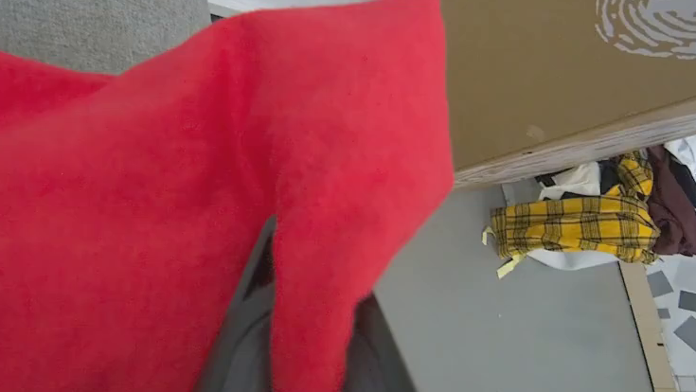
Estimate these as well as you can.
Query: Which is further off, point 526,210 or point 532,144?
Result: Probably point 526,210.
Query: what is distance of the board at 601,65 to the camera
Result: Estimated at 57.1 cm.
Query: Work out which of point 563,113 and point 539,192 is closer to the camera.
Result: Pretty sure it's point 563,113.
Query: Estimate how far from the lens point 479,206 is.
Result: Its depth is about 123.6 cm.
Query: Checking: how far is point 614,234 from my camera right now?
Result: Estimated at 109.4 cm.
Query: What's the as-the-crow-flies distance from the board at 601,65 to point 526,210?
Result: Around 65.4 cm, point to point.
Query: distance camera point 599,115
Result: Roughly 58.4 cm from the viewpoint.
